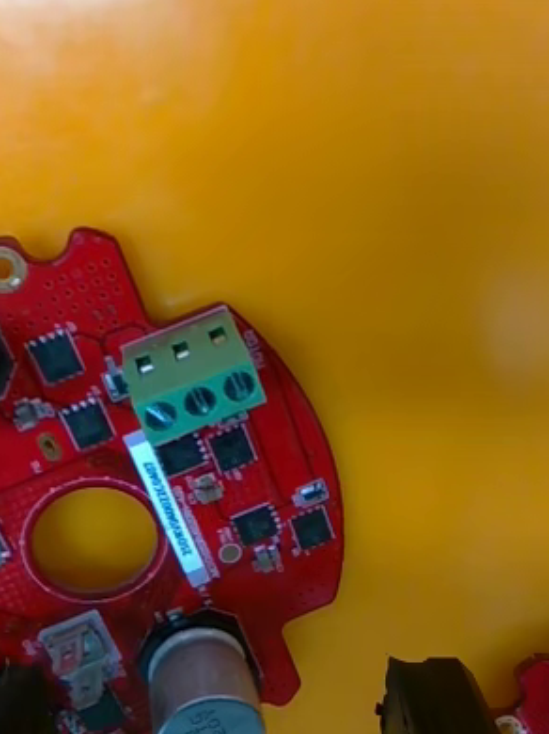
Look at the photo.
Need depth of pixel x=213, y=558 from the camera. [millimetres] 115 mm.
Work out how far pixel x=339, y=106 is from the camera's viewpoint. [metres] 0.093 m.
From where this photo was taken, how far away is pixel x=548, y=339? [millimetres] 108 mm.
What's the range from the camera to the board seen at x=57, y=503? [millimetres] 110 mm.
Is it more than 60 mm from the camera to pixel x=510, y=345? Yes.
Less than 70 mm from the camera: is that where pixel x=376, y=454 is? No.
